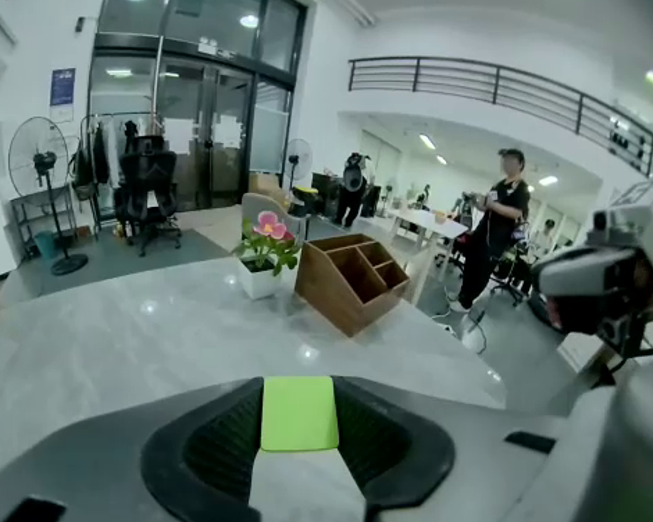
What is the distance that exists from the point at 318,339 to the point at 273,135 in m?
4.561

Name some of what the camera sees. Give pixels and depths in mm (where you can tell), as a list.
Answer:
- person (496, 225)
- green block (300, 413)
- container (357, 281): 449 mm

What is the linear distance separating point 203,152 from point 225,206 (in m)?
1.077

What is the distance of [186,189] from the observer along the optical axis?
2974 mm

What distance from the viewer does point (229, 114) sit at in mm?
3009

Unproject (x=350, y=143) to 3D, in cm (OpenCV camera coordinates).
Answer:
(69.7, -310.2, 528.1)

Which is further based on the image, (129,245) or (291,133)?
(291,133)

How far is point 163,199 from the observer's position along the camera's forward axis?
5.492 feet

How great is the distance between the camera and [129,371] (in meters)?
0.182

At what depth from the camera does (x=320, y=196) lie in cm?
436.2

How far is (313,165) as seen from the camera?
4.559 metres

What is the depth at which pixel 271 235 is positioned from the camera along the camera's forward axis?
35.3 centimetres

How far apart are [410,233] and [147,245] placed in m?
4.799

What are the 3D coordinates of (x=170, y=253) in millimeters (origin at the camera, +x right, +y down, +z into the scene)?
(-1609, -108, 1825)

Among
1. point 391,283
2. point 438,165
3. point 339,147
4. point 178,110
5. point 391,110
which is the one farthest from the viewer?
point 438,165

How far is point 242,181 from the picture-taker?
3.743 meters

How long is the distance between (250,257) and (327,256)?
0.144 m

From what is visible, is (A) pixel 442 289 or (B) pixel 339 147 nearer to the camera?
(A) pixel 442 289
